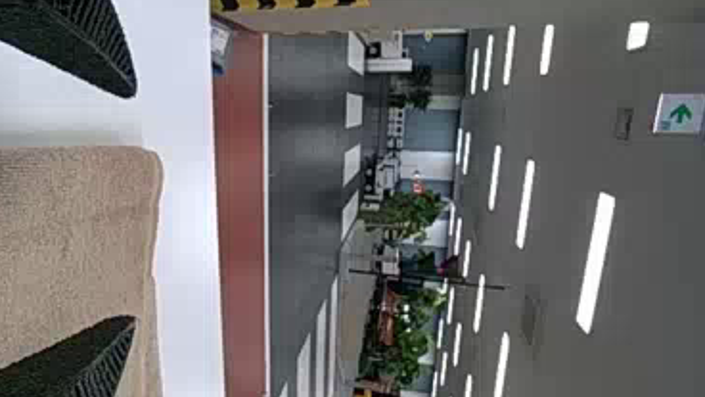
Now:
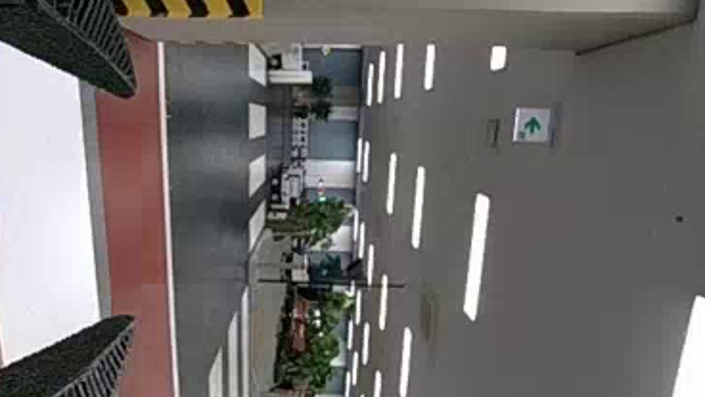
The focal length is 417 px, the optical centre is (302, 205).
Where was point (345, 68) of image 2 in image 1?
[448, 54]
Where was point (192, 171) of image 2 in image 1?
[290, 161]
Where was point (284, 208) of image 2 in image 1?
[377, 199]
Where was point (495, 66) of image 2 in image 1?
[632, 45]
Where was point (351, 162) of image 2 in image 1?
[450, 153]
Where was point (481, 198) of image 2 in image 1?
[605, 197]
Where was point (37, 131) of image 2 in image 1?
[179, 120]
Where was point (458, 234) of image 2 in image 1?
[573, 236]
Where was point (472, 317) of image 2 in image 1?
[586, 329]
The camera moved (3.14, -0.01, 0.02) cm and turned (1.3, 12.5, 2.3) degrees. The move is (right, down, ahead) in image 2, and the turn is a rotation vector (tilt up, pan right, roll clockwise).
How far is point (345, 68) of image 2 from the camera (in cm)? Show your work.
Same point in image 1: (448, 54)
Lens distortion: small
Without the rotation = (448, 54) rotated by (-1.3, -12.5, -2.3) degrees = (345, 68)
Parallax in x = 345 - 345 = 0 px, too small to triangulate
Depth ≈ 1301.2 cm
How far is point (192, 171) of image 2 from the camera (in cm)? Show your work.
Same point in image 1: (290, 161)
Lens distortion: small
Without the rotation = (290, 161) rotated by (-1.3, -12.5, -2.3) degrees = (195, 172)
Parallax in x = 195 - 192 = 3 px, too small to triangulate
Depth ≈ 379.4 cm
